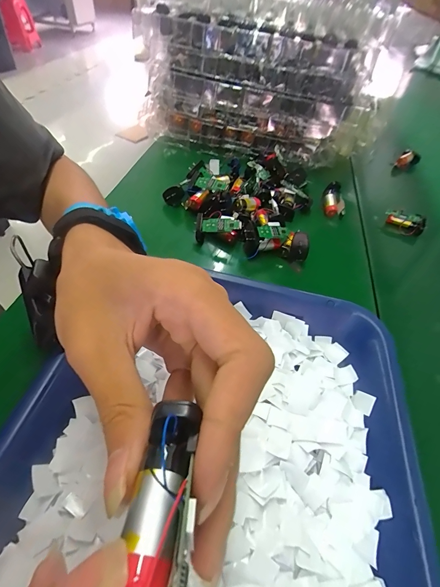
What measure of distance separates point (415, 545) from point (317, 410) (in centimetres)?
8.5

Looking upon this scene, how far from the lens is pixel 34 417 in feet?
0.651

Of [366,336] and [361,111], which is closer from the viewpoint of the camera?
[366,336]

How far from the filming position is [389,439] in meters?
0.209

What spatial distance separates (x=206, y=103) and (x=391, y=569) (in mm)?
518

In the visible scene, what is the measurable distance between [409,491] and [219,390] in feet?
0.545

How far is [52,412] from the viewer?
20.3 centimetres

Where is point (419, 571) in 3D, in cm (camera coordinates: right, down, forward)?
(10.4, 14.5, 16.0)

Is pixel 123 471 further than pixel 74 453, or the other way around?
pixel 74 453

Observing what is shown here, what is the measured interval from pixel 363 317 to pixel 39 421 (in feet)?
0.858

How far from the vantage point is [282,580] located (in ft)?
0.542

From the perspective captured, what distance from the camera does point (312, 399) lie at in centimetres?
23.0

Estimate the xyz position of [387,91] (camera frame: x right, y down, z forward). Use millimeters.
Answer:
(726, -871, 1321)

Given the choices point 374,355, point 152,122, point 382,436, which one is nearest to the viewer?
point 382,436

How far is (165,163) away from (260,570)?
22.02 inches

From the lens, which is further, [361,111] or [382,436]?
[361,111]

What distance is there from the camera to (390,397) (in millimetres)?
226

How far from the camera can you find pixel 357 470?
0.206 m

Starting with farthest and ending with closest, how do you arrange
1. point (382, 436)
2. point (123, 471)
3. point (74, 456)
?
point (382, 436) > point (74, 456) > point (123, 471)

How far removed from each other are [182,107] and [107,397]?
1.599 feet

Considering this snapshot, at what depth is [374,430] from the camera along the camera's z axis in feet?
0.719

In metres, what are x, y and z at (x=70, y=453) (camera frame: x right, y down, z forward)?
(-0.094, 0.101, 0.192)

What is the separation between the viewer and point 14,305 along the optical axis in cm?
26.3
